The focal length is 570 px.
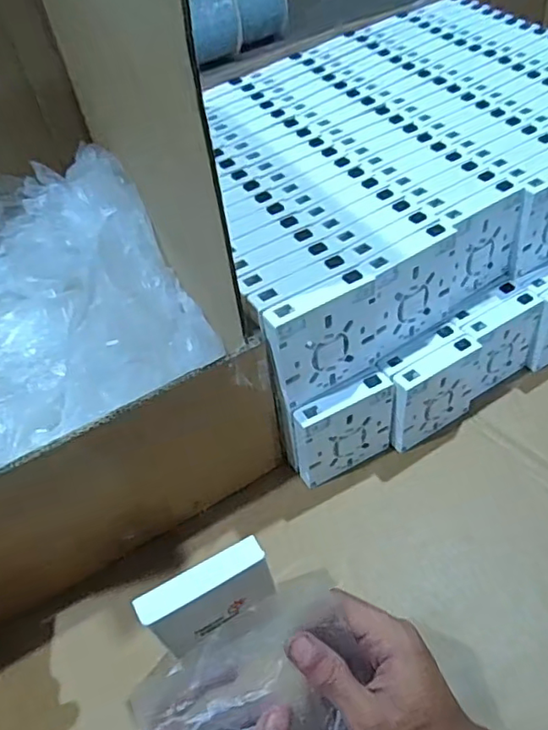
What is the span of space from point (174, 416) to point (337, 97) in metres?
0.380

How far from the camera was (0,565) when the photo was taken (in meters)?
0.410

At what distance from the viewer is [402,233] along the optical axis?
453mm

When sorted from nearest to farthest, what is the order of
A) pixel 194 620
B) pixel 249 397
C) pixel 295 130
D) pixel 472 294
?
pixel 194 620 → pixel 249 397 → pixel 472 294 → pixel 295 130

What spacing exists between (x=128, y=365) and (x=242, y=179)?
0.192 metres

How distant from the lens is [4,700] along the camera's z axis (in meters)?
0.408

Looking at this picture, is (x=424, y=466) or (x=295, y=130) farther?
(x=295, y=130)

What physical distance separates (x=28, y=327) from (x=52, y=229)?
97mm

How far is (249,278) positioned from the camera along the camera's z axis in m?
0.434

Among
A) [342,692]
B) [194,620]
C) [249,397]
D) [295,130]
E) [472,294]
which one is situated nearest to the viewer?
[342,692]

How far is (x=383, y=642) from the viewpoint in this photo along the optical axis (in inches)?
11.75

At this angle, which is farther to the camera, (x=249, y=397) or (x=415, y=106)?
(x=415, y=106)

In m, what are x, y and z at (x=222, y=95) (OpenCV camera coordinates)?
(-0.049, -0.269, 0.637)

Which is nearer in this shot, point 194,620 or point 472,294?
point 194,620

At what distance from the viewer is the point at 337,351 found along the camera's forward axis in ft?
1.458

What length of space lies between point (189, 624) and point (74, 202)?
1.233ft

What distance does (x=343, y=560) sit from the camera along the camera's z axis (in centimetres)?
44.2

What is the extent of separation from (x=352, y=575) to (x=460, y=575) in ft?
0.286

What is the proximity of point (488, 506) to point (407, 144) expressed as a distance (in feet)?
1.105

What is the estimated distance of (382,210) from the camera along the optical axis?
1.564 feet

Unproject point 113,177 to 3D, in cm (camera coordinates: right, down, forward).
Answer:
(-12.9, -15.1, 51.5)

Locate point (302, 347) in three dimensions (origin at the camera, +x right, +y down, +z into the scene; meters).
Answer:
(0.022, -0.011, 0.423)

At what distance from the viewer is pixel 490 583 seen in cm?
42.0
